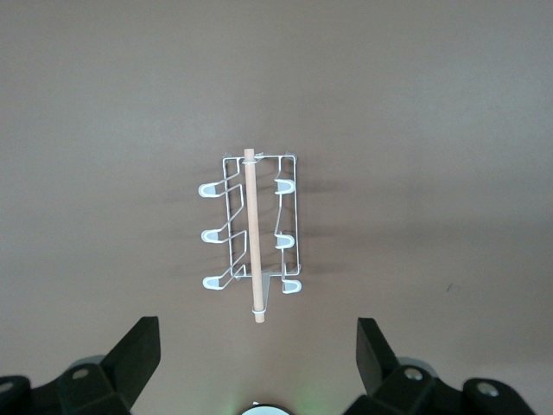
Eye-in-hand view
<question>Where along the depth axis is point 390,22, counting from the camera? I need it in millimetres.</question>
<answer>Looks like 571 millimetres.</answer>
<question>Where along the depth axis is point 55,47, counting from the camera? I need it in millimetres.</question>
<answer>Looks like 592 millimetres.</answer>
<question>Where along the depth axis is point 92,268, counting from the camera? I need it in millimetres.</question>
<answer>Looks like 668 millimetres.</answer>
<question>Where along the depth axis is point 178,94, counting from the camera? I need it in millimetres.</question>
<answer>Looks like 602 millimetres.</answer>
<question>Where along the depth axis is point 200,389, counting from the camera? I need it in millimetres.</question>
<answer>Looks like 714 millimetres.</answer>
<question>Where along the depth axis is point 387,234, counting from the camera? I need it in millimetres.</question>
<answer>Looks like 641 millimetres.</answer>
